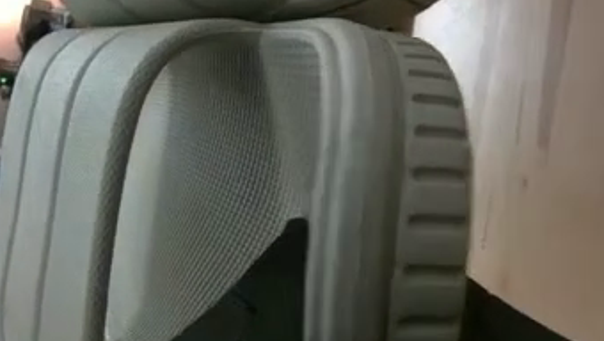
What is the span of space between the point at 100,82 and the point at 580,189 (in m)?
0.211

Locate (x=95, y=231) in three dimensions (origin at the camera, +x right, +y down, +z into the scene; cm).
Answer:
(-3.7, 1.1, 10.2)

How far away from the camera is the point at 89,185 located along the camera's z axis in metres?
0.104

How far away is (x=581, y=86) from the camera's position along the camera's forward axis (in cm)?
25.1

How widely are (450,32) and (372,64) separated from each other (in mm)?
277

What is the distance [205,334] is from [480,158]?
0.842 feet

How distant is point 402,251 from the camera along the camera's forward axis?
0.067 metres

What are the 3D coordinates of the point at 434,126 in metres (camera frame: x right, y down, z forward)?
(0.016, -0.005, 0.071)

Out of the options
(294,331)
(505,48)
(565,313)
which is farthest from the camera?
(505,48)

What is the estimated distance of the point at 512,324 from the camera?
68 millimetres

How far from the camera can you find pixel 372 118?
0.069m

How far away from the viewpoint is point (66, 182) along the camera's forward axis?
0.358 feet

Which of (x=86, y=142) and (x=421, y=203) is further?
(x=86, y=142)

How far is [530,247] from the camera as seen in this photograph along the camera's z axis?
0.266 m

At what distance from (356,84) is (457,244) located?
0.023 metres

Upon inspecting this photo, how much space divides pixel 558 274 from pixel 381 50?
21.1 cm

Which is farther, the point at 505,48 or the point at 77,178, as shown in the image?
the point at 505,48

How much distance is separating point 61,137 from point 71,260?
0.081 feet

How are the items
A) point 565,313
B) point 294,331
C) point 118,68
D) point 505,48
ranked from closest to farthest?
point 294,331 < point 118,68 < point 565,313 < point 505,48

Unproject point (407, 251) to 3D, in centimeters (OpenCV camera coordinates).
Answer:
(1.2, 0.9, 6.7)

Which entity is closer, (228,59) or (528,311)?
(228,59)

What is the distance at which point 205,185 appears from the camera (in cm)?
10.8

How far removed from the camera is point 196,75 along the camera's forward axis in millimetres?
109
